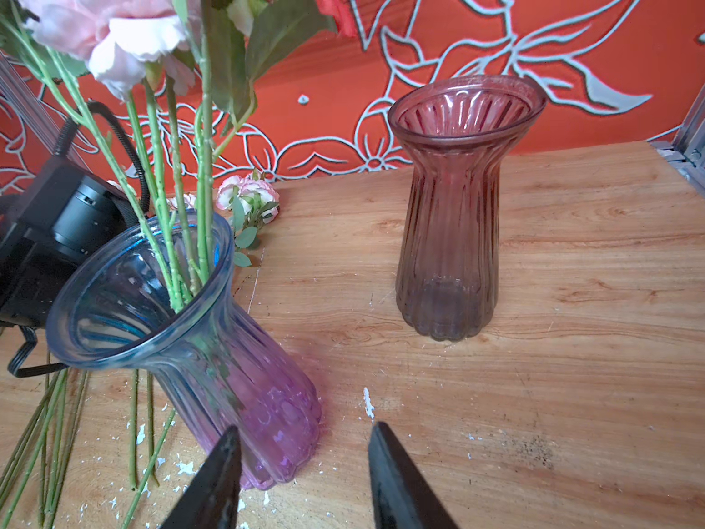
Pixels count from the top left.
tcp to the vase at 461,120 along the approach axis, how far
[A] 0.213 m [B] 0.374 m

[A]

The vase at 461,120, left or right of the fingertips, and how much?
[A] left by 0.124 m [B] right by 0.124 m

[B]

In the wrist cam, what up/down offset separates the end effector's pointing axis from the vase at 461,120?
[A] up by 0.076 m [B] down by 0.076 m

[A]

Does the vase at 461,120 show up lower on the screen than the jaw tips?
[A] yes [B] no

[B]

